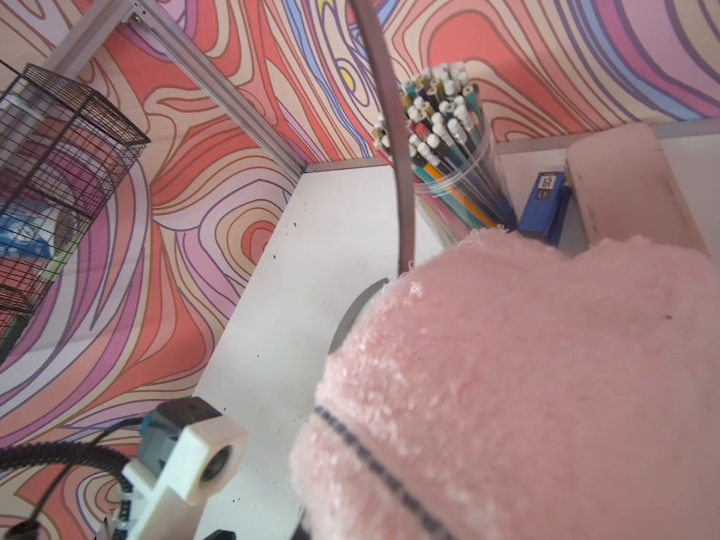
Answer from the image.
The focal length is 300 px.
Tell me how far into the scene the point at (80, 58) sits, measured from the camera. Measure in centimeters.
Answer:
approx. 44.2 cm
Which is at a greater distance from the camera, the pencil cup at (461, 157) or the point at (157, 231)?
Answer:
the point at (157, 231)
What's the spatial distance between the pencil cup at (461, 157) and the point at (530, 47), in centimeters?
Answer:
approx. 19.9 cm
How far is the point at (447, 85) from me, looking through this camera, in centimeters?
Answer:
approx. 21.3 cm
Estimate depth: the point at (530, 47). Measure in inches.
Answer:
approx. 12.5 in
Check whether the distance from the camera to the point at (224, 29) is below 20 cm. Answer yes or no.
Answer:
no
